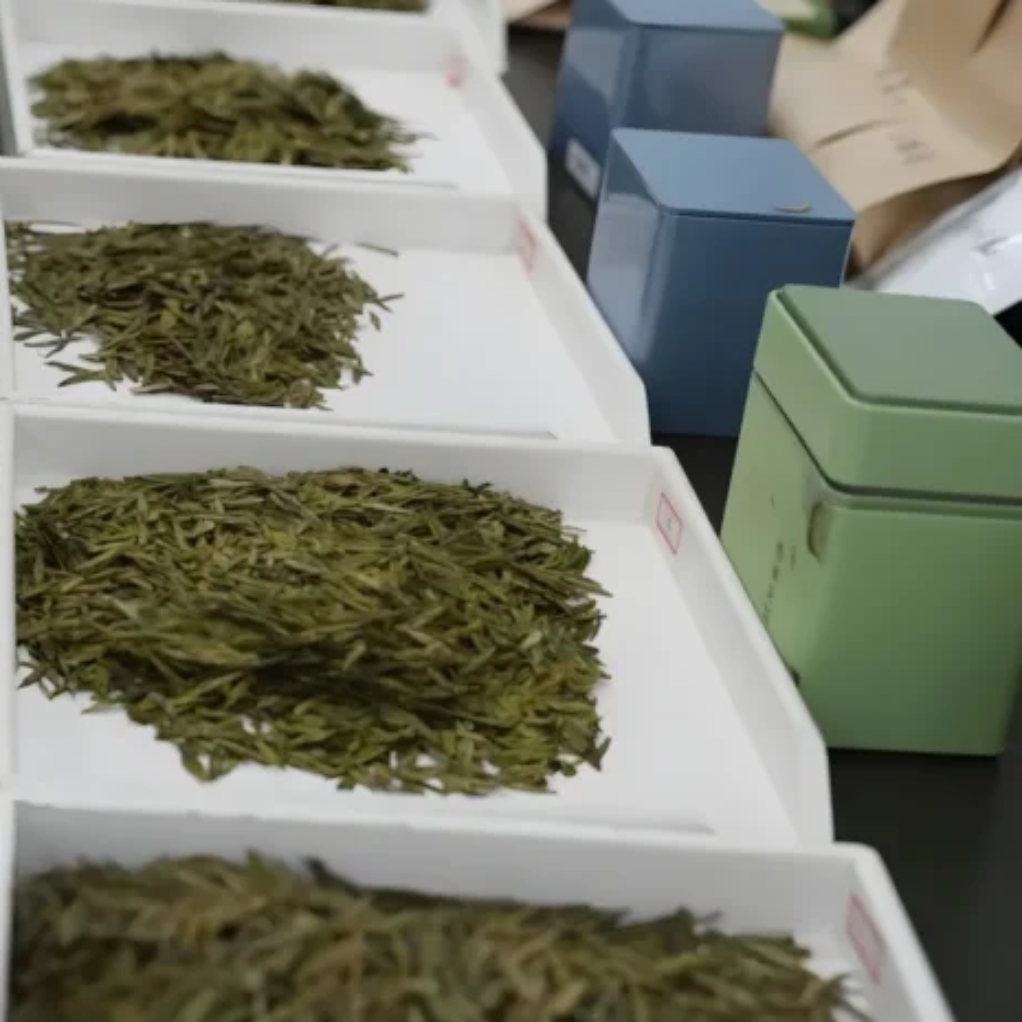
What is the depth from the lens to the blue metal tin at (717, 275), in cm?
148.9
